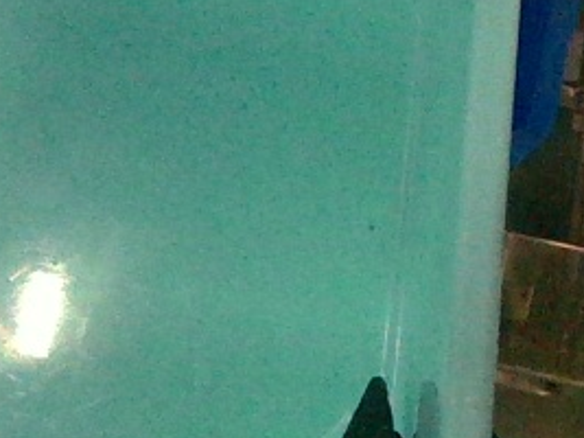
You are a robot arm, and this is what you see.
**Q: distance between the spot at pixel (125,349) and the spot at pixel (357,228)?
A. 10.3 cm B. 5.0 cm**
B. 5.0 cm

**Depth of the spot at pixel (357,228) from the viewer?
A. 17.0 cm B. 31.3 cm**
A. 17.0 cm

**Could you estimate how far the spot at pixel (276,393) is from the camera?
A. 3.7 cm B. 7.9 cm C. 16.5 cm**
C. 16.5 cm

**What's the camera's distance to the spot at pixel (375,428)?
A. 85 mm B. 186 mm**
A. 85 mm

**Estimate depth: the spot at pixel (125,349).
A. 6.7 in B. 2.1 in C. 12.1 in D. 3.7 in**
A. 6.7 in

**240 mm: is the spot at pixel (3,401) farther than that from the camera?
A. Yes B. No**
B. No

